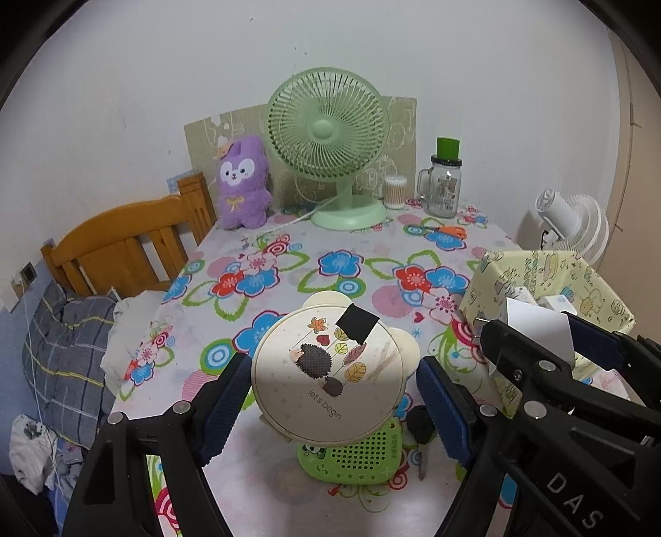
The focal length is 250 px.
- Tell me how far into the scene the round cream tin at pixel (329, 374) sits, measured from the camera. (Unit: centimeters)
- 11.0cm.
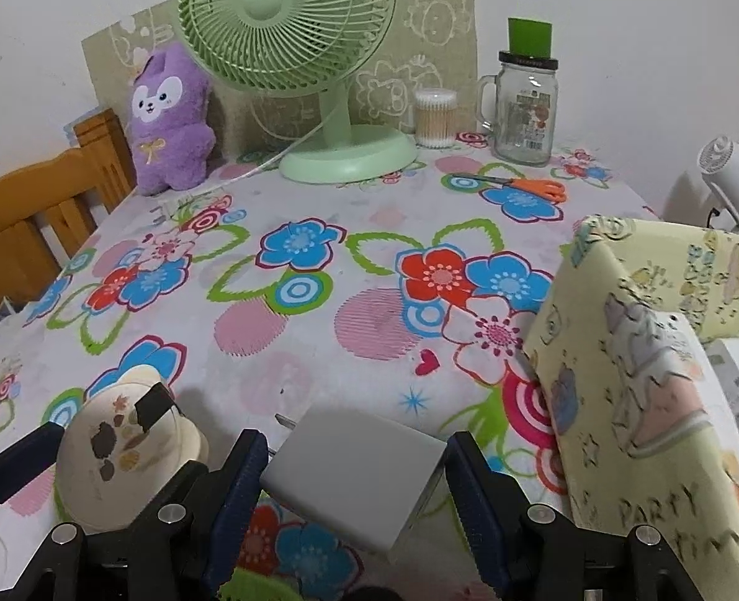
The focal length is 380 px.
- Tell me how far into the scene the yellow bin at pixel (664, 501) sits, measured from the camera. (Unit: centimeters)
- 7.2cm.
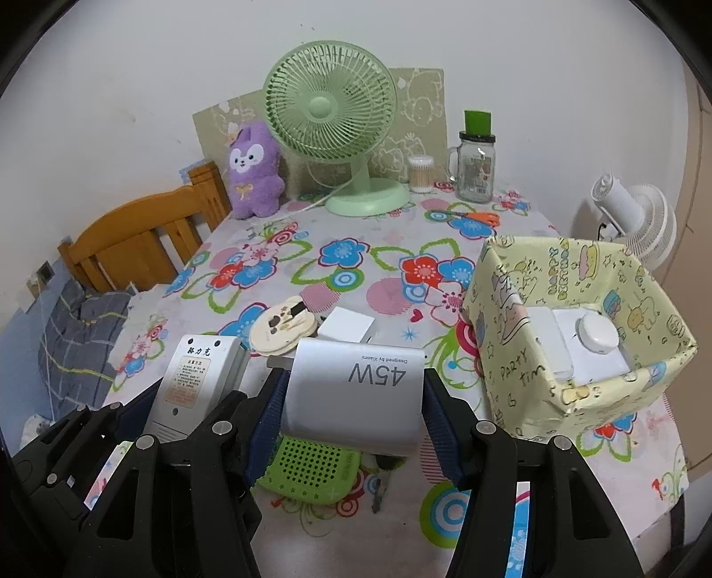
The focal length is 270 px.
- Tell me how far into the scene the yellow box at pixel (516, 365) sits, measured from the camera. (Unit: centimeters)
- 14.5cm.
